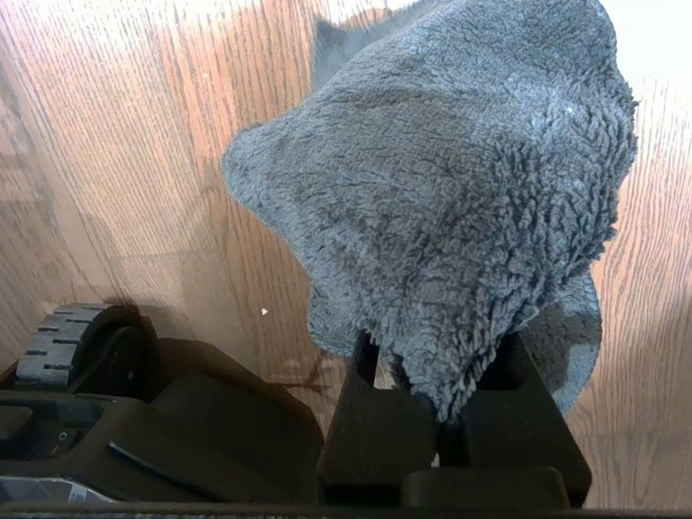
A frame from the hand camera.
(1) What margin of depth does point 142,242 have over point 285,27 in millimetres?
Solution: 105
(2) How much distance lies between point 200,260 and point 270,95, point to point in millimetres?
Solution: 193
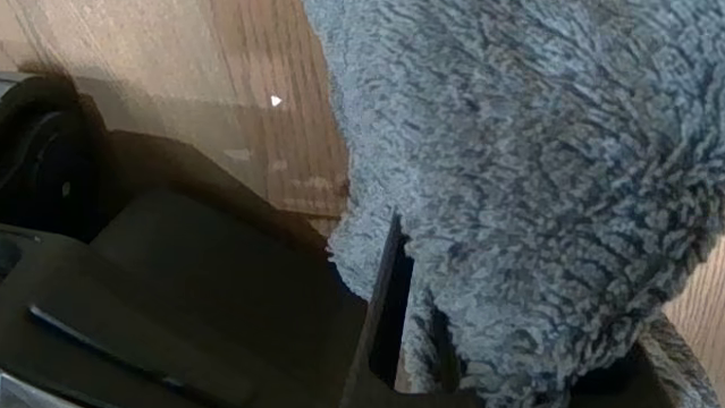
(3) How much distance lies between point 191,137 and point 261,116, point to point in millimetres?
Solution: 60
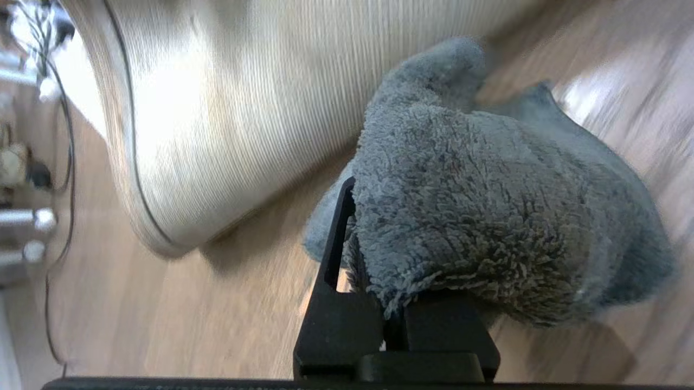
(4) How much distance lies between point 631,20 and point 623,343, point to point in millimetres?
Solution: 167
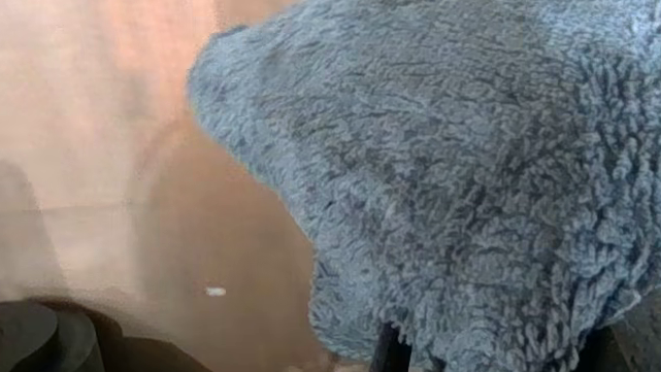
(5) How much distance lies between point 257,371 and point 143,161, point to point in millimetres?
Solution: 197
